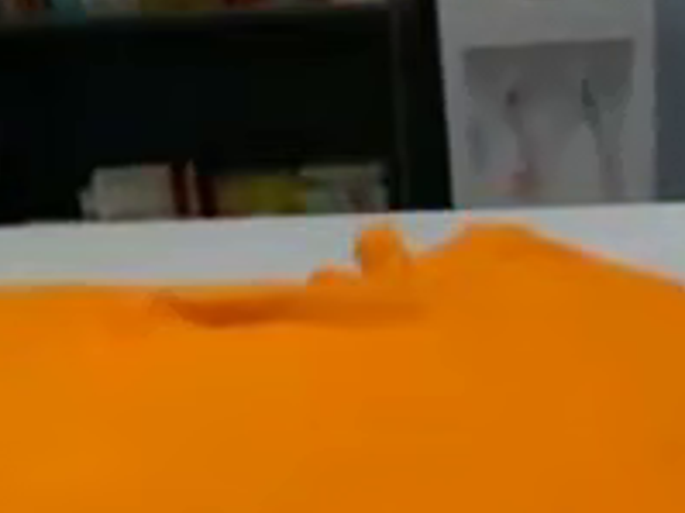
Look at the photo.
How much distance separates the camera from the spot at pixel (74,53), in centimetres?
Roughly 210.4cm from the viewpoint.
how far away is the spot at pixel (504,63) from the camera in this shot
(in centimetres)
Maybe 159.6cm.
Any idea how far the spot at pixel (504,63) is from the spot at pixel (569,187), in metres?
About 0.204m, straight-line.
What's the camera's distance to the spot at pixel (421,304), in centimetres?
Roughly 61.5cm from the viewpoint.
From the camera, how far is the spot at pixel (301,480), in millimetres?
Depth: 451mm.
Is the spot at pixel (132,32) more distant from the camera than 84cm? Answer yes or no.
yes
